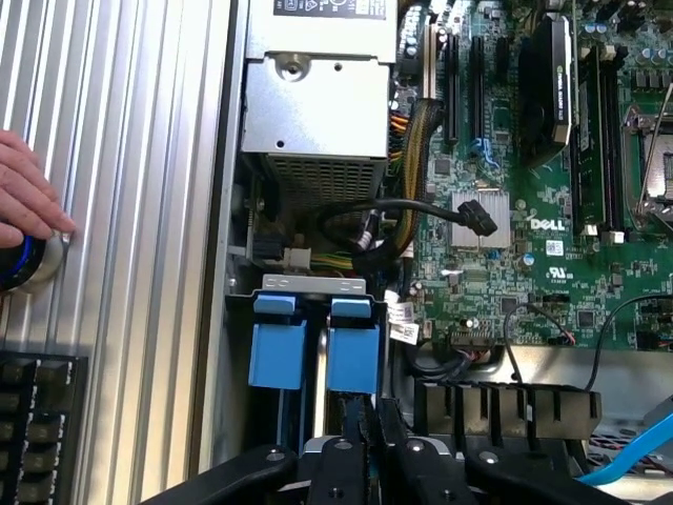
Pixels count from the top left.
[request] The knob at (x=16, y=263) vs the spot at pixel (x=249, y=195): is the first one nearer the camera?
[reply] Nope.
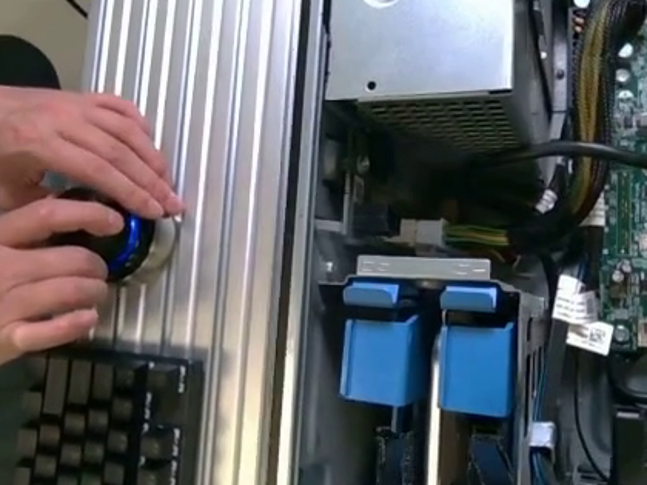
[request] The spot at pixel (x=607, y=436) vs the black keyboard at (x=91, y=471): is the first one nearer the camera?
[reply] Yep.
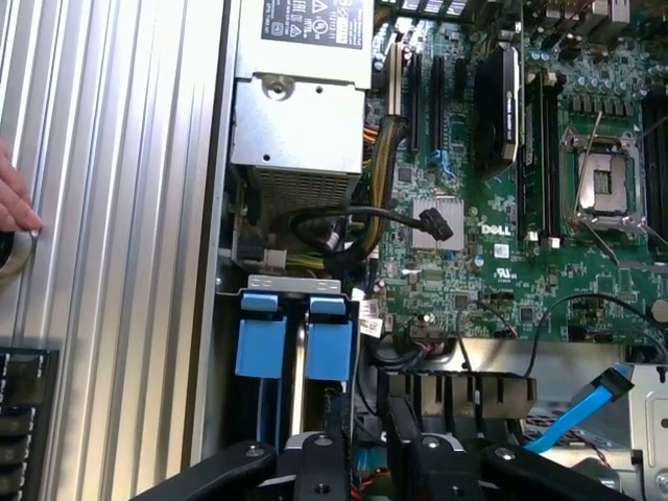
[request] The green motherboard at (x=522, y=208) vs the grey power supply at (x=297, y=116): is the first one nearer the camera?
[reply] Nope.
